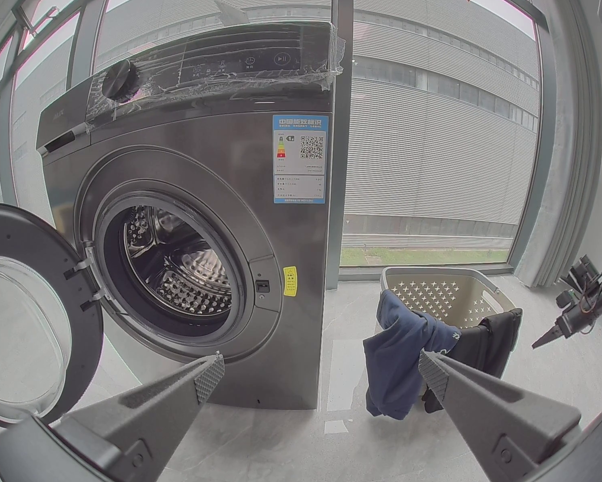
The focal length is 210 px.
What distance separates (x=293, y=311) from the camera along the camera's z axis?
34.4 cm

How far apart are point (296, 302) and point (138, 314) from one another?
1.216 feet

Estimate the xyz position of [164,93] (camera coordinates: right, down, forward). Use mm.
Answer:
(-178, -190, 211)

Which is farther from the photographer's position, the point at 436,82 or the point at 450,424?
the point at 436,82

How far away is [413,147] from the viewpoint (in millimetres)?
938

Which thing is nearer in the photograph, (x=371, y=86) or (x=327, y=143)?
(x=327, y=143)

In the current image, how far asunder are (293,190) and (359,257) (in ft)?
3.277

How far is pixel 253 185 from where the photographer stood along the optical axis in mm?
266

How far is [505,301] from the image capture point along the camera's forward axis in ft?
1.394

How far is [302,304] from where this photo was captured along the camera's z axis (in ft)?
1.109

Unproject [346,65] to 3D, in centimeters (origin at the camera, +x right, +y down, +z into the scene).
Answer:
(17.0, -71.2, 68.7)

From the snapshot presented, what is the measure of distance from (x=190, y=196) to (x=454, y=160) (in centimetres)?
127.0

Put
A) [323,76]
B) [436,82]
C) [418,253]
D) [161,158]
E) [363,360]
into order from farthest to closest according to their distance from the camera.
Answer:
[418,253] → [436,82] → [363,360] → [161,158] → [323,76]

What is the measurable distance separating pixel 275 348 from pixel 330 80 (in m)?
0.443

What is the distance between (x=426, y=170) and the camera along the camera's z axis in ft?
3.220

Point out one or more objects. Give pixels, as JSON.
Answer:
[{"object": "drum", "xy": [171, 266]}]

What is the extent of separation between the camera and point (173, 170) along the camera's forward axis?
0.265 metres

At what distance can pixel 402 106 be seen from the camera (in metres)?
0.860
